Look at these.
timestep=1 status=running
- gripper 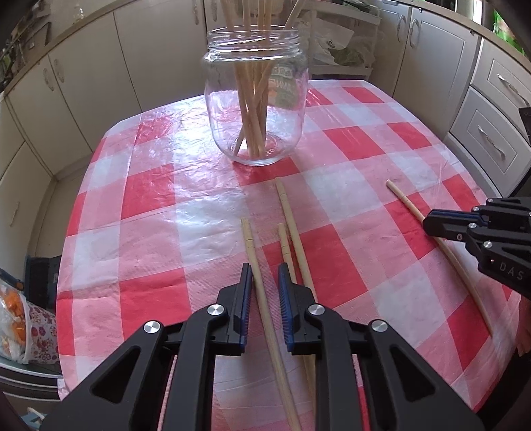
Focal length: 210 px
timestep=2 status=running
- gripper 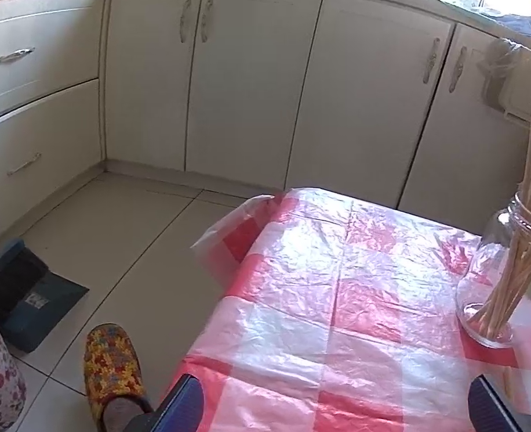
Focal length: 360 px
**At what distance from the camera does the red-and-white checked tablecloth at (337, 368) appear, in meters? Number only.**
0.214

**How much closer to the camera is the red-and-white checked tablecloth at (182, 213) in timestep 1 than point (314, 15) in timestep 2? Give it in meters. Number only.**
0.756

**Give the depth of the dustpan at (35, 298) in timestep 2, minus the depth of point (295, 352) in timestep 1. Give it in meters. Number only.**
0.660

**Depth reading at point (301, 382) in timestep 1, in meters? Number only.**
0.090

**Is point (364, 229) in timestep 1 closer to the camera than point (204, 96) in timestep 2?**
yes

